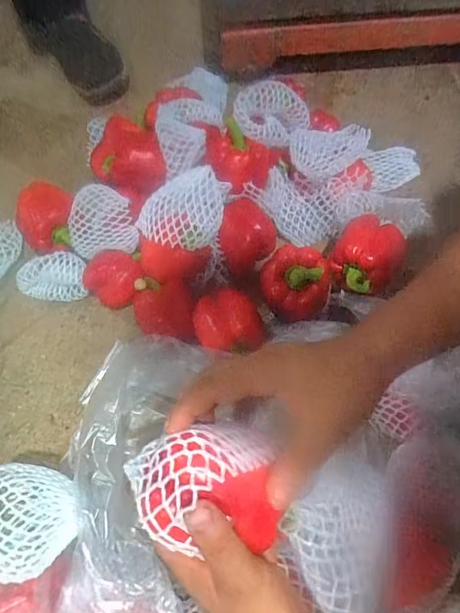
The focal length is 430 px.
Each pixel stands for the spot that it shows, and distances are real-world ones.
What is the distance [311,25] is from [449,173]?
32.9 centimetres

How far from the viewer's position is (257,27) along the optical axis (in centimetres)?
64.6

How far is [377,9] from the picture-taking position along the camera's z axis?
675mm

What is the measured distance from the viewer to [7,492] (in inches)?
15.60

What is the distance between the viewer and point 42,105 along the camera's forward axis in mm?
765

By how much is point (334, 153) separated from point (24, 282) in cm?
45.9

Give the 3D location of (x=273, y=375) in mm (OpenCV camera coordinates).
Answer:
(30, 48, 294)

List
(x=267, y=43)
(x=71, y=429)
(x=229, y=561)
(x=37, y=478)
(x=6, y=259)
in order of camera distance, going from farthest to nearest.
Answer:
(x=267, y=43) > (x=6, y=259) > (x=71, y=429) > (x=37, y=478) > (x=229, y=561)

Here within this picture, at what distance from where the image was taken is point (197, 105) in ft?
2.009

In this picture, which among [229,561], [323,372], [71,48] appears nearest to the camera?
[229,561]

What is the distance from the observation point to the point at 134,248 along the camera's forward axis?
59.2 cm

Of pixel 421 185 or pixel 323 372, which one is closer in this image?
pixel 323 372

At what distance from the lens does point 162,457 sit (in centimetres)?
28.6

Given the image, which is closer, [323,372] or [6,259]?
[323,372]

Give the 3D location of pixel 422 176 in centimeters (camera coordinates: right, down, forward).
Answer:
(32.0, -21.6, 70.7)

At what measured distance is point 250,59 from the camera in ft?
2.524

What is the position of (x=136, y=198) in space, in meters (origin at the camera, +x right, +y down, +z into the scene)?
(-0.138, -0.159, 0.625)

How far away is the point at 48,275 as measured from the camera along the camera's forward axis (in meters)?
0.596

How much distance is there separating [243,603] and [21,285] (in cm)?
50.3

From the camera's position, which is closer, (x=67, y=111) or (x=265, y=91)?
(x=265, y=91)

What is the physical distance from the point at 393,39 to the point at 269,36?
0.228 metres

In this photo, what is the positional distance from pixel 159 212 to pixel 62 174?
0.289 metres

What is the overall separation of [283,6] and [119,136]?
0.304 m
